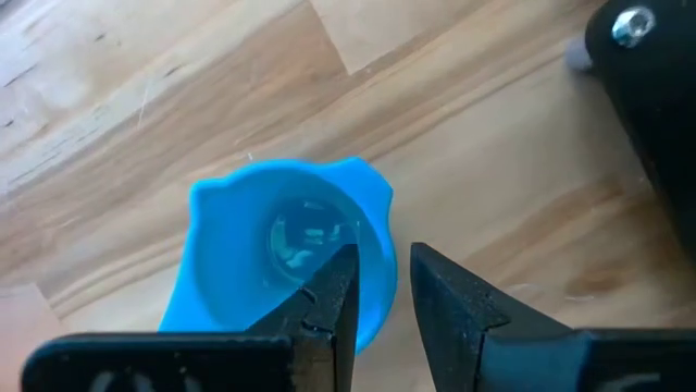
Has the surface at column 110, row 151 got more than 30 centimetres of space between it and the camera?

Nope

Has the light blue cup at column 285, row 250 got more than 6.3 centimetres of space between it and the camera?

Yep

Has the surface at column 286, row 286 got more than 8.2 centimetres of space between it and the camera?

Yep

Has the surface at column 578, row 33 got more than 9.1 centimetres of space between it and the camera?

Yep

